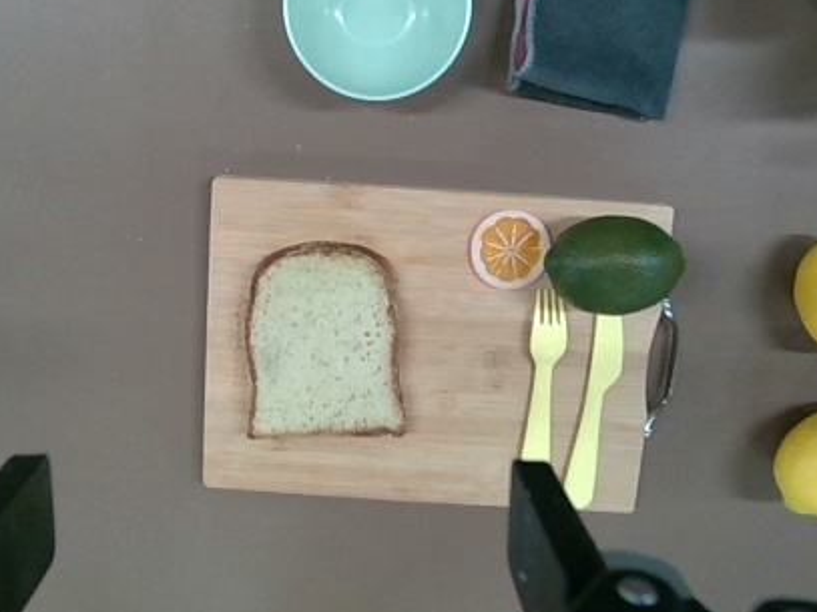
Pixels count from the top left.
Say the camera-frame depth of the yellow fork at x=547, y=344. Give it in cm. 55.6 centimeters.
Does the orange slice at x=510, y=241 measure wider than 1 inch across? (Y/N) Y.
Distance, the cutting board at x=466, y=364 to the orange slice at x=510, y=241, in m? 0.097 meters.
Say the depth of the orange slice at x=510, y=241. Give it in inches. 21.7 inches.
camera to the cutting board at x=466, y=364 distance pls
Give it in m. 0.570 meters.
